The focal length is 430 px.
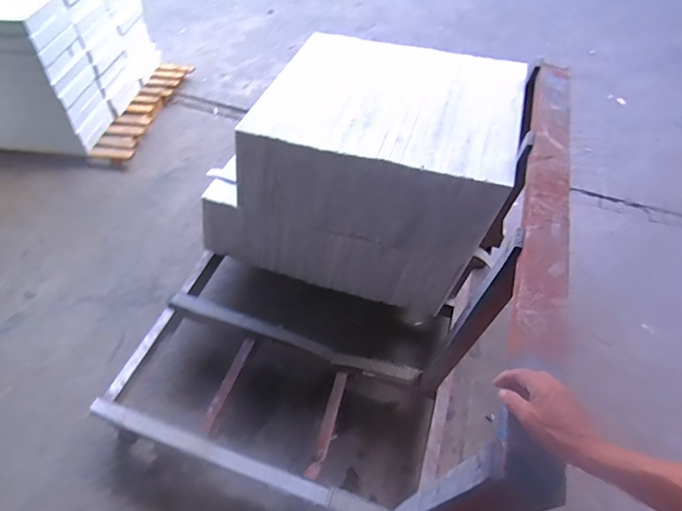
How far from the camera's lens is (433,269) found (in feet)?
4.350

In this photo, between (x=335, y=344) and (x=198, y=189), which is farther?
(x=198, y=189)

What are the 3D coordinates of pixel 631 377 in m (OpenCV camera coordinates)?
(1.099, 0.461, 1.635)

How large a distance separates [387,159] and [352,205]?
19.8 centimetres

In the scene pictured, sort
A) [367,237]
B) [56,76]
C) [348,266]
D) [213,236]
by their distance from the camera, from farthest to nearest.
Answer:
1. [56,76]
2. [213,236]
3. [348,266]
4. [367,237]

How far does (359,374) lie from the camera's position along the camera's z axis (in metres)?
1.390

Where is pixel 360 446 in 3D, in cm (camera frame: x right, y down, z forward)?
(6.3, 60.3, 136.4)

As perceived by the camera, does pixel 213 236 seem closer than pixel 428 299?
No

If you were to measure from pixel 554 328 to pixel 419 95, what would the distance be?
831mm

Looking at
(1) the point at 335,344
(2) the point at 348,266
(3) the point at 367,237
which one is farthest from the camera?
(1) the point at 335,344

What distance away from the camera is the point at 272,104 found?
1.251 meters

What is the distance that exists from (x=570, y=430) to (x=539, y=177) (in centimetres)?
57.1

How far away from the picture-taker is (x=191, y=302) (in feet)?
4.994

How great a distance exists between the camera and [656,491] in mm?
437

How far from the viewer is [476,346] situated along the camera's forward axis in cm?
166.2

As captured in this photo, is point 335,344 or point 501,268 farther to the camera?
point 335,344

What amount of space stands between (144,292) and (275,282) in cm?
57.8

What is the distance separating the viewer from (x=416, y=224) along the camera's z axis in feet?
3.988

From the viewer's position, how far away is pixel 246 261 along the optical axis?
65.59 inches

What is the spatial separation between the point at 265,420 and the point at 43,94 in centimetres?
198.8

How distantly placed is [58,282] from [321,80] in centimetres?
145.1

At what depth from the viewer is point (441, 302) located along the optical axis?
4.697 ft

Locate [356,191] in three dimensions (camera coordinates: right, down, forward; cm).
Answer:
(4.1, -17.6, 118.5)
